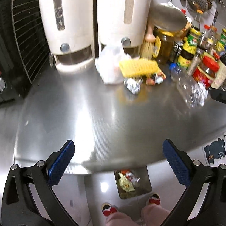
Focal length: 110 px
1. Find the distance between the yellow packet @ (139, 67) and the camera. Report lengths in cm.
24.0 cm
2. What's the actual width across the smaller foil ball @ (133, 84), in cm?
3.8 cm
